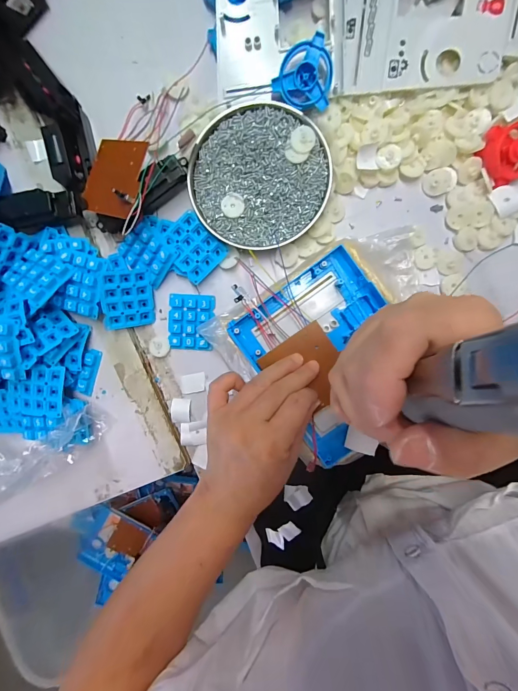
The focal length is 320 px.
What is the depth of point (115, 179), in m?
0.294
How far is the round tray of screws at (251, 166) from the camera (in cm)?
30.8
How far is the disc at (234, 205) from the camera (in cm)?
31.9
